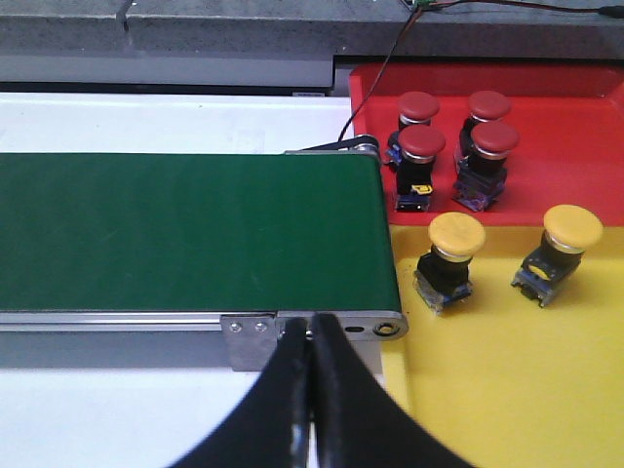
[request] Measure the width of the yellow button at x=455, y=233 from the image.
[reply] 3.6 cm
